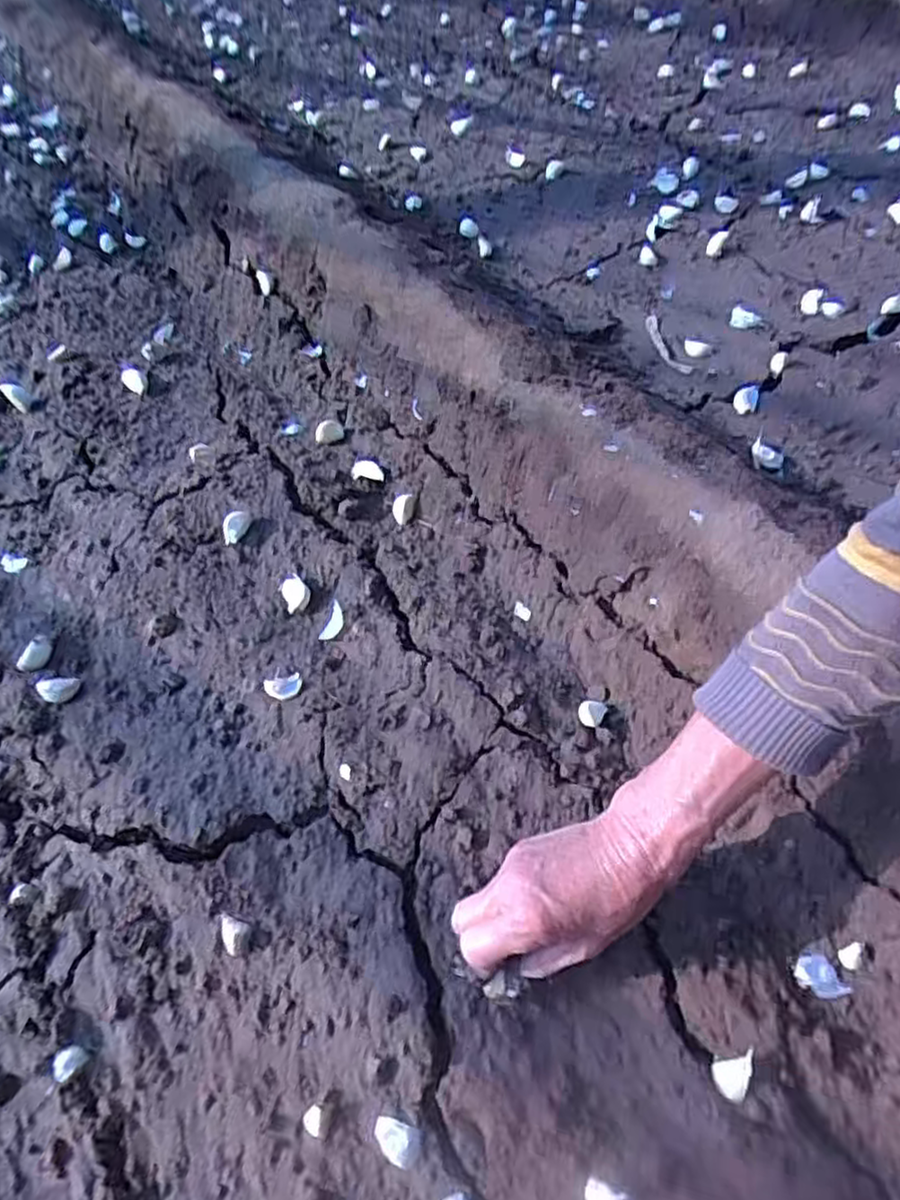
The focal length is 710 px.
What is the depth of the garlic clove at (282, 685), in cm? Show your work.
Opposite edges: (263, 690), (303, 682)
True size ≈ 3.4 cm
Apparent size = √((303 - 263)² + (690 - 682)²) = 41 px
Depth = focal length × true size / apparent size = 710 × 3.4 / 41 = 58.9 cm
